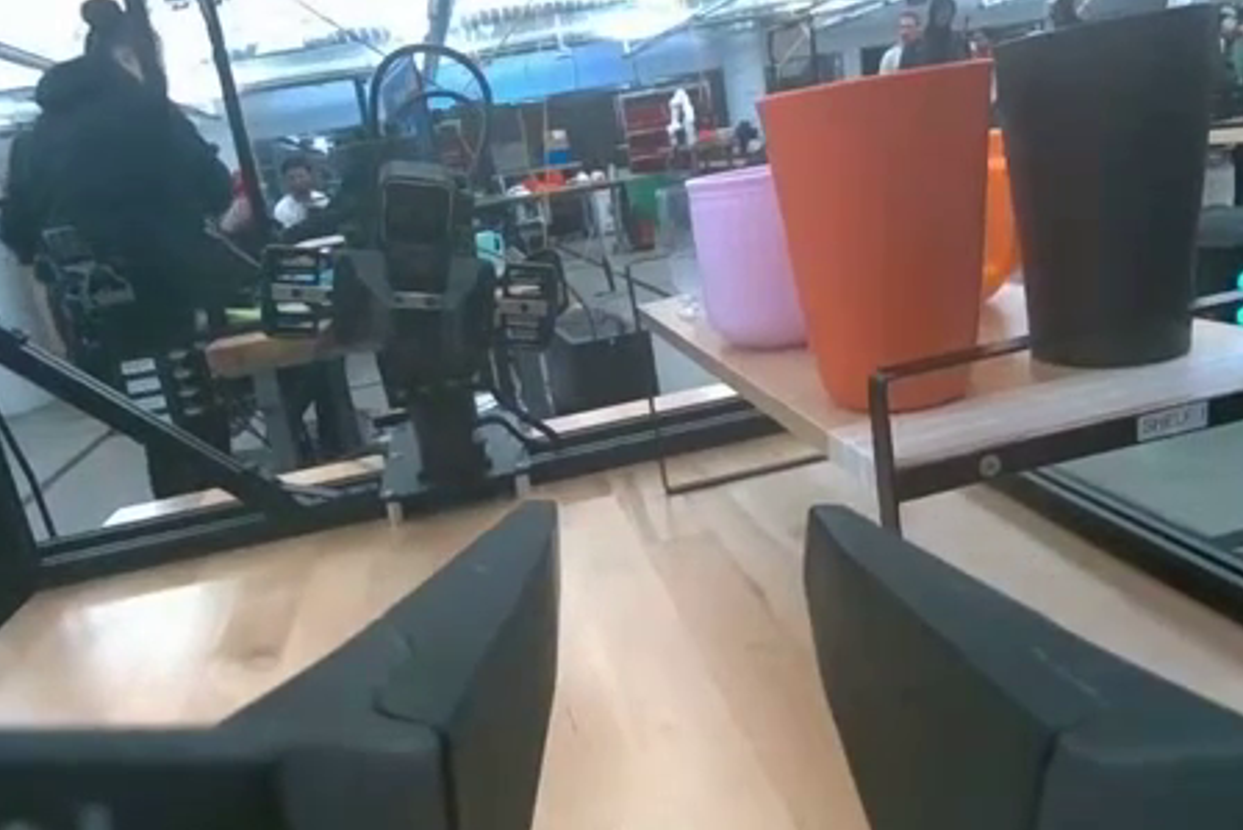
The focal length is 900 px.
### How long is the black tumbler at [1105, 84], as best you can tell? Tell me briefly.
around 0.125 m

### I want to know how far the black tumbler at [1105, 84] is from the camera. Answer in a sentence.
The black tumbler at [1105, 84] sits about 0.315 m away.

